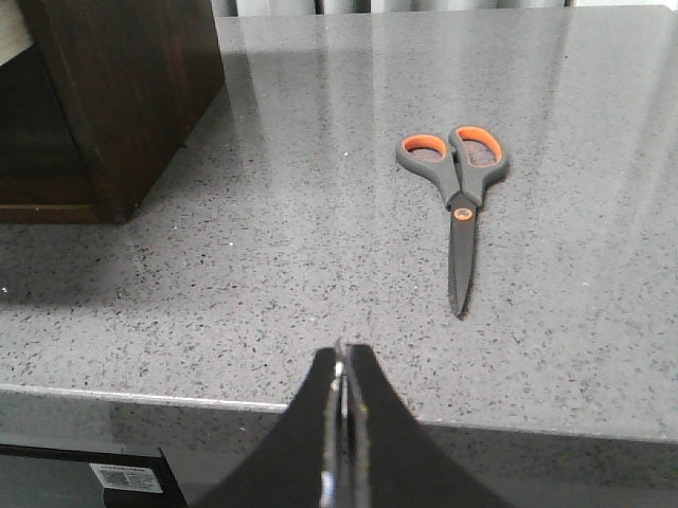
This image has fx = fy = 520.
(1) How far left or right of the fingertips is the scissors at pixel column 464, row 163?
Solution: 8.9 cm right
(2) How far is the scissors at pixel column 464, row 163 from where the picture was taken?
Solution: 36.7 cm
